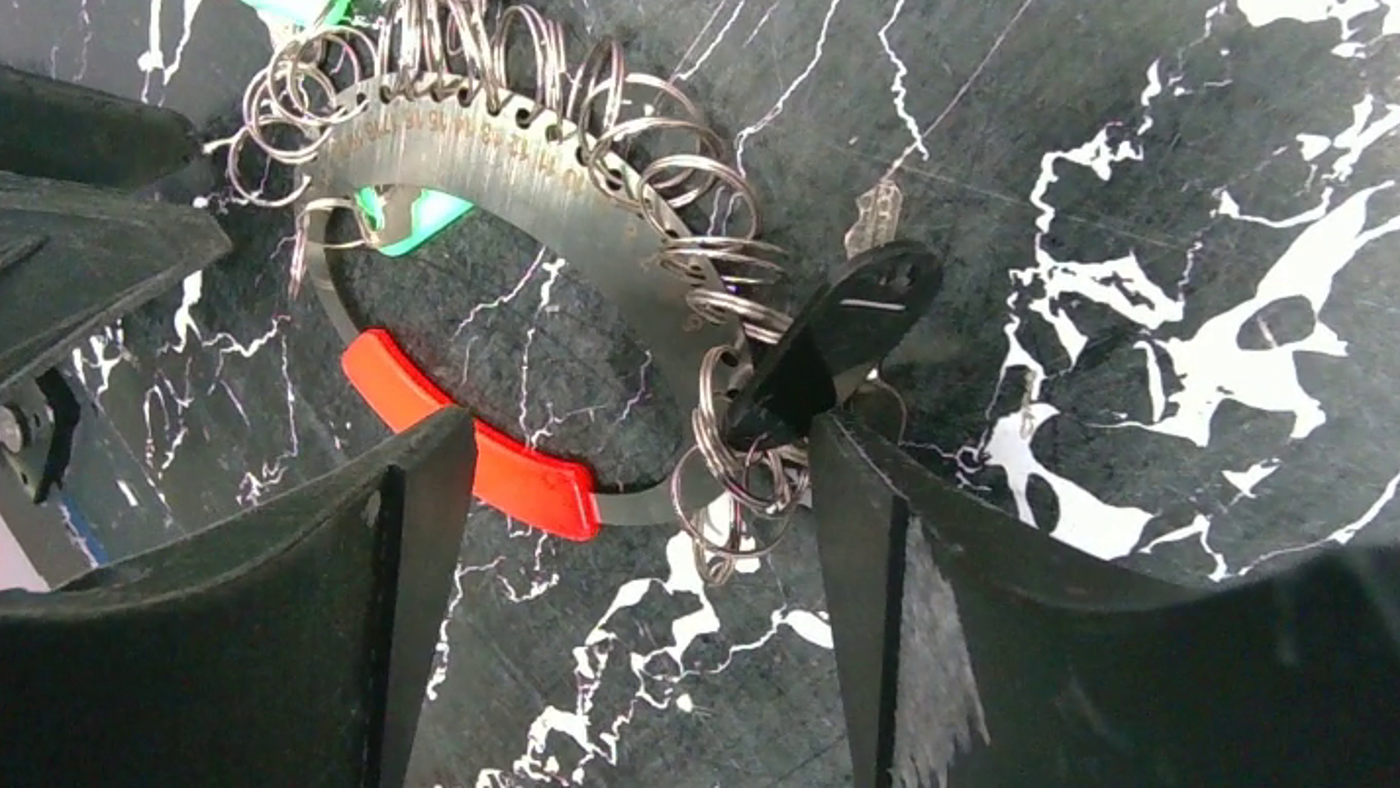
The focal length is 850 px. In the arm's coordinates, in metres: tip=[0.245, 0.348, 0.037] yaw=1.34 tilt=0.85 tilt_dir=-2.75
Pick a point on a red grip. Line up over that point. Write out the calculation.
Red grip: pixel (532, 485)
Going straight down, the gripper lands at: (688, 402)
Offset right in the picture ≈ -0.041 m
Offset up in the picture ≈ -0.026 m
Picture right, in the arm's axes = (cos(yaw), sin(yaw)) = (cos(1.34), sin(1.34)) = (0.229, 0.973)
Picture up, in the arm's axes = (-sin(yaw), cos(yaw)) = (-0.973, 0.229)
Move = offset right × picture right + offset up × picture up = -0.041 × (0.229, 0.973) + (-0.026) × (-0.973, 0.229) = (0.016, -0.046) m
Goal = tip + move = (0.245, 0.348) + (0.016, -0.046) = (0.261, 0.302) m
Distance to move = √(0.016² + (-0.046)²) = 0.049 m
Lined up to begin with (within 0.02 m)? 0.049 ≥ 0.02, so no
